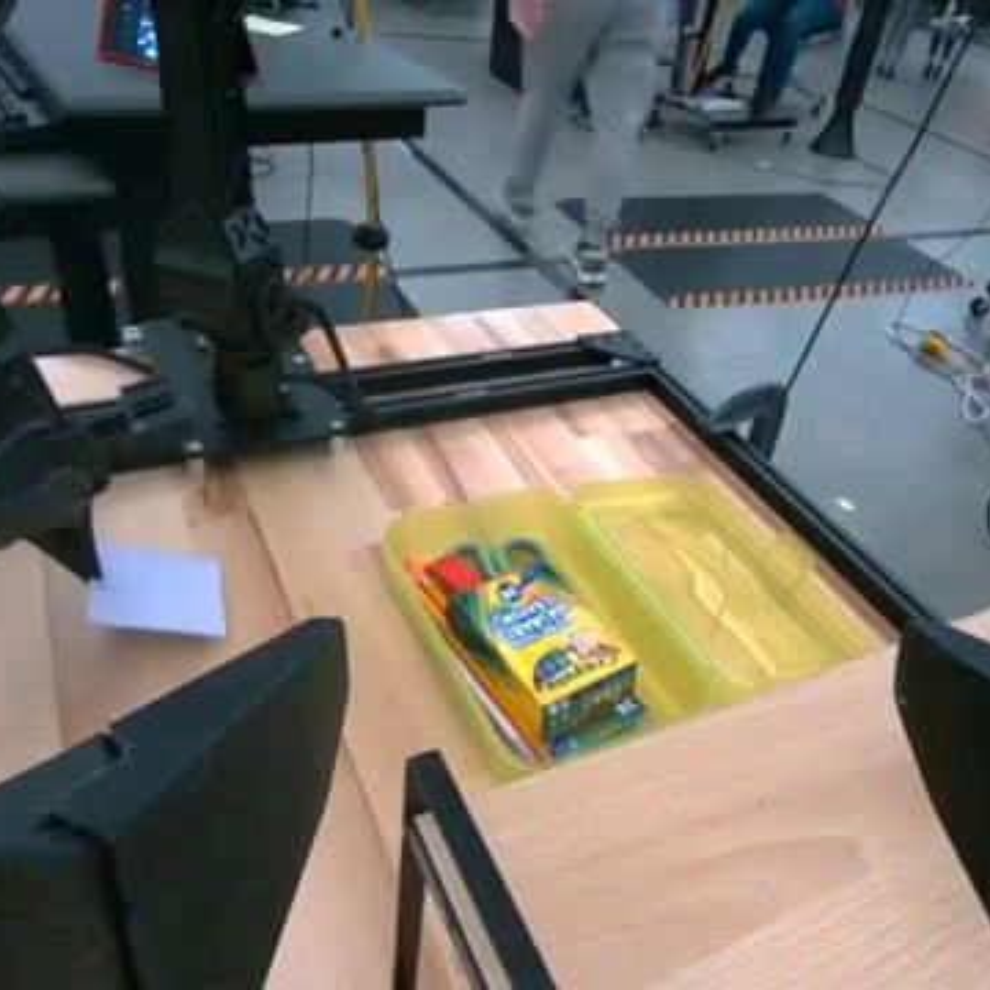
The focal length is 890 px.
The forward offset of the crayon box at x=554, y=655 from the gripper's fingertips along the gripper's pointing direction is 36.1 cm.
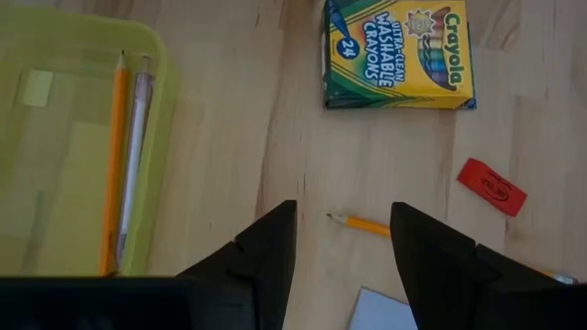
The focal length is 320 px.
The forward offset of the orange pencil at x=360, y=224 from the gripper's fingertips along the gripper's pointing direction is 10.0 cm.
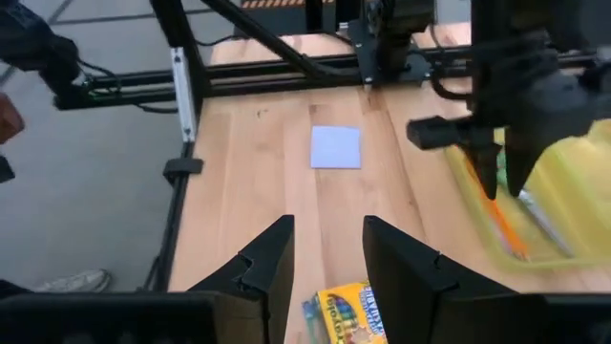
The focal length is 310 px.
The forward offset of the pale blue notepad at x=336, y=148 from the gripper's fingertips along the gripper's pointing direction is 38.6 cm.
